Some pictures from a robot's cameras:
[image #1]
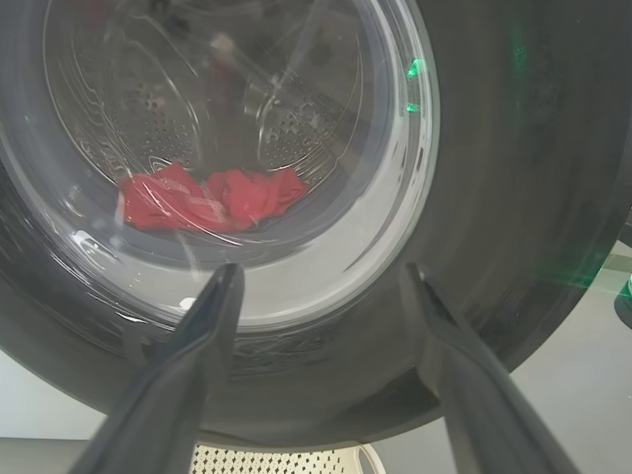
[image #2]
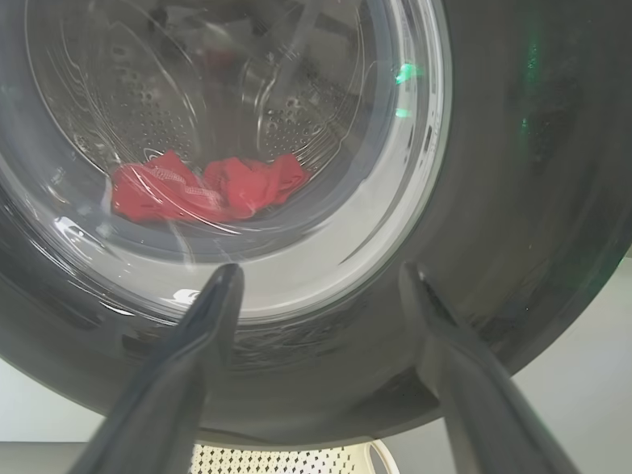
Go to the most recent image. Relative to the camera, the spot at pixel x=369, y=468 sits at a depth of 0.435 metres.
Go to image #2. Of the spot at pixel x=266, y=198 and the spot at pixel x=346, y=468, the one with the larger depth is the spot at pixel x=346, y=468.
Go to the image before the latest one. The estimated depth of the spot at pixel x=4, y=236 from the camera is 0.302 metres.
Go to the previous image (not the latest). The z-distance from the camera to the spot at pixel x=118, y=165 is 0.369 metres.
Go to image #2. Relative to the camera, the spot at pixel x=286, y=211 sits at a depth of 0.381 metres.
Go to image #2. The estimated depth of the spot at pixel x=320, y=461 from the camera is 0.501 metres.
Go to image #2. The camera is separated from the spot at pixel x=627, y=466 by 0.659 metres.
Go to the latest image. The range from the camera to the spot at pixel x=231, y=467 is 0.496 metres.
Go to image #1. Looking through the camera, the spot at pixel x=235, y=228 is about 0.411 metres away.
